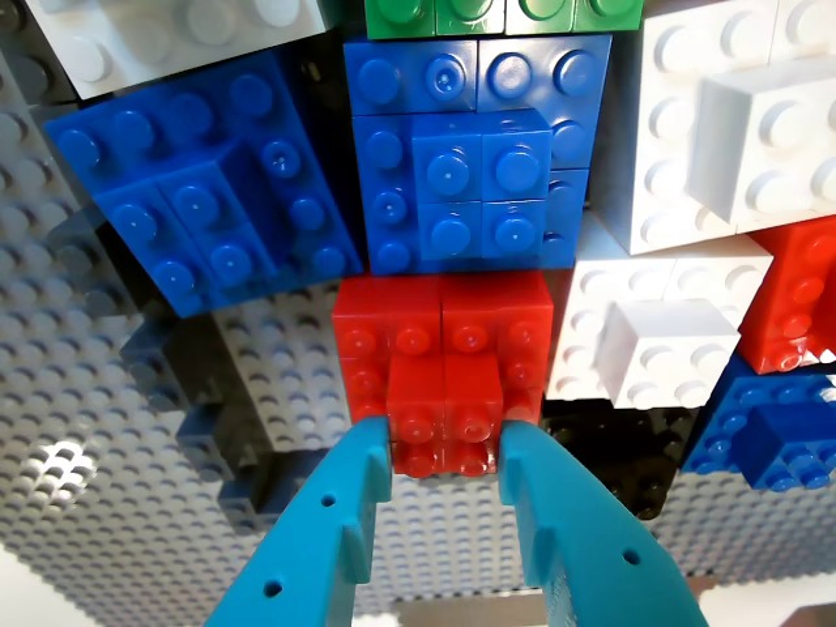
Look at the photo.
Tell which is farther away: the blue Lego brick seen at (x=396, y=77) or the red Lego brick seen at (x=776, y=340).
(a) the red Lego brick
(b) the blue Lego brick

(a) the red Lego brick

